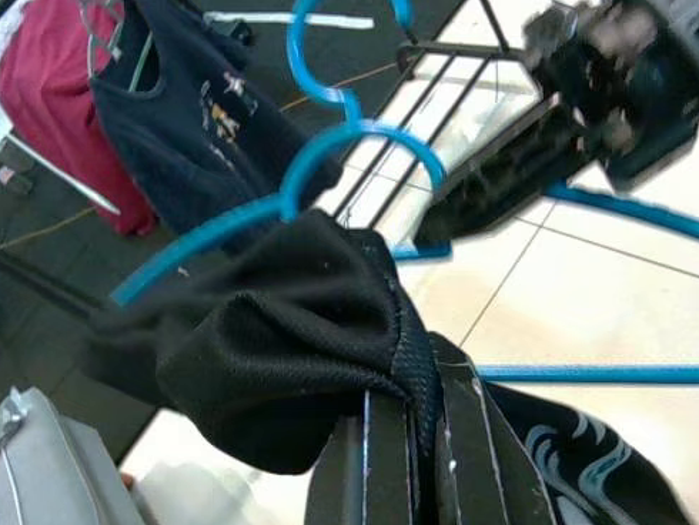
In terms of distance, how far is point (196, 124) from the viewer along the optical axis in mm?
873

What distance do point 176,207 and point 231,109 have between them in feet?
0.57

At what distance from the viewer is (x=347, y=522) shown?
2.60 inches

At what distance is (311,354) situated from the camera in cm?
9.2

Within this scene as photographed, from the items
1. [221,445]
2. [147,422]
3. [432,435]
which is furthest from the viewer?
[147,422]

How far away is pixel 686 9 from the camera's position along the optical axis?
0.497ft

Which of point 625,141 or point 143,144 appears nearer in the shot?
point 625,141

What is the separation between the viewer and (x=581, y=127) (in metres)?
0.18

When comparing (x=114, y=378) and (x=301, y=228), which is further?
(x=114, y=378)

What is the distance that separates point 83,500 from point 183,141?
2.081 ft

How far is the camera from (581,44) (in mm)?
169

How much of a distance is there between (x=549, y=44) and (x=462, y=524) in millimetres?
154

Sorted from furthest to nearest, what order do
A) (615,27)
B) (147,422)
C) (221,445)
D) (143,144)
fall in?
(147,422) → (143,144) → (615,27) → (221,445)

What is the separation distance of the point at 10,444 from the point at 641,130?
4.048 feet

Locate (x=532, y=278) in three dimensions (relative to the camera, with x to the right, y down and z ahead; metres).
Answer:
(0.350, 0.031, 1.087)

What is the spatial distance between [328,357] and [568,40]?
5.20 inches

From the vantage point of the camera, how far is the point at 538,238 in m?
1.13

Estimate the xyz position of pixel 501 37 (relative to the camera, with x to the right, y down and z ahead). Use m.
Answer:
(0.340, -0.502, 1.288)

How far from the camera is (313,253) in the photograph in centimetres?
11.7

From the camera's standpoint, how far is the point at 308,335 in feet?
0.30

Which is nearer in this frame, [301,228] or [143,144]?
[301,228]

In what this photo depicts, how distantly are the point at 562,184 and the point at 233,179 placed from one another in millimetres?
758

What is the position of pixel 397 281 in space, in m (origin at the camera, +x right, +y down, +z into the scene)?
(0.009, 0.003, 0.106)
